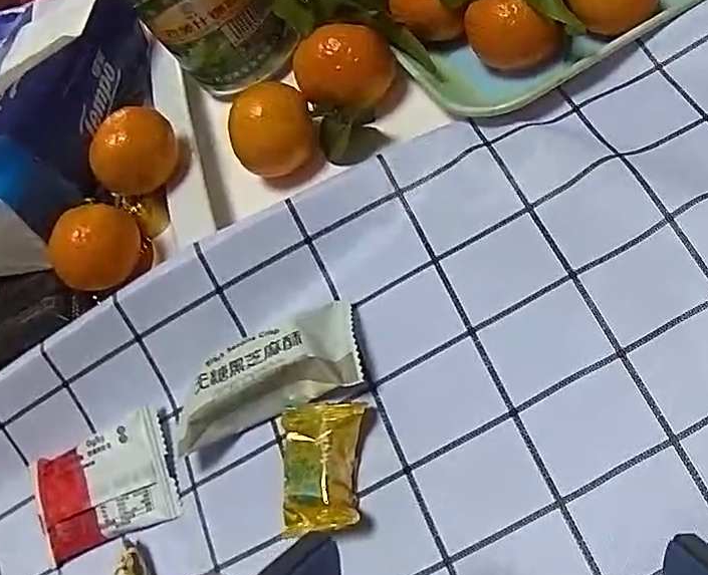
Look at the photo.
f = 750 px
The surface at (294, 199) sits 0.298 m from the camera.
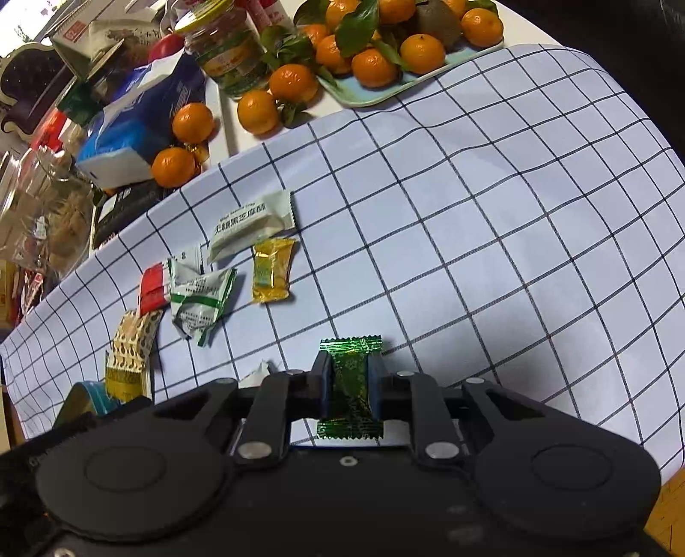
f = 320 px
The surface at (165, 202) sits 0.238 m from the camera.
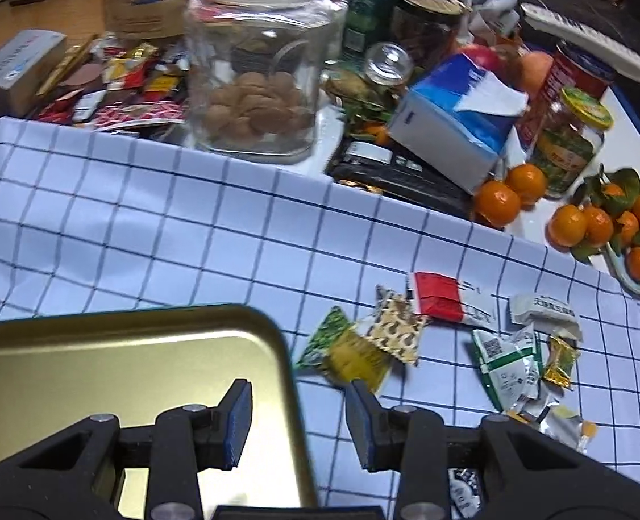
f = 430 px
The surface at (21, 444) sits 0.215 m from the camera.
